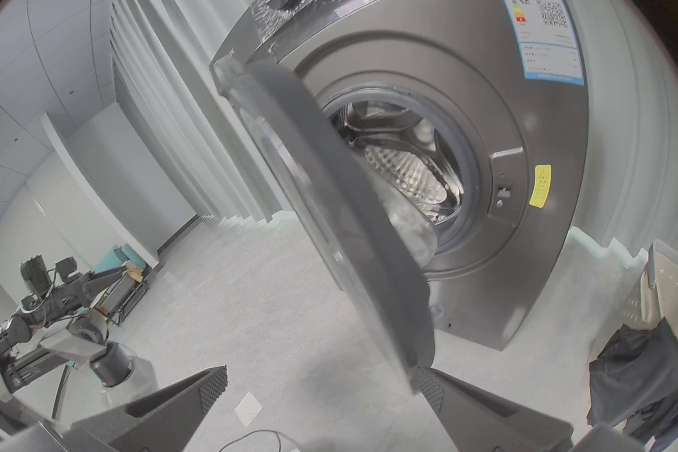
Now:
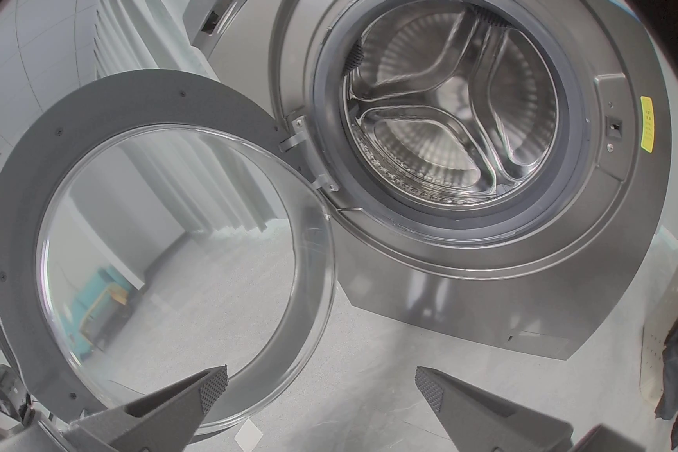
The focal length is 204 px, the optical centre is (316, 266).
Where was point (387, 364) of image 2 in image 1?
[360, 336]
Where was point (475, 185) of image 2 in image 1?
[441, 203]
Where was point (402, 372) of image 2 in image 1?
[370, 342]
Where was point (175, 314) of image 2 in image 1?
[190, 292]
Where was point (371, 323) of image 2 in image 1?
[352, 304]
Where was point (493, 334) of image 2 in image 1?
[436, 320]
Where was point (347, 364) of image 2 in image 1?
[330, 334]
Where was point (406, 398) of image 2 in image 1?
[370, 361]
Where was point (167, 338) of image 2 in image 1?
[183, 312]
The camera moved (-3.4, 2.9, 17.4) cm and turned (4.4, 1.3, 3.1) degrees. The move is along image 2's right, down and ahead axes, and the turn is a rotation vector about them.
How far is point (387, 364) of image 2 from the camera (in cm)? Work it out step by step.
Match in image 1: (360, 336)
Lens distortion: too large to triangulate
Depth ≈ 47.0 cm
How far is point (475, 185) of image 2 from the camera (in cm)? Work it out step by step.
Match in image 1: (441, 203)
Lens distortion: too large to triangulate
Depth ≈ 39.1 cm
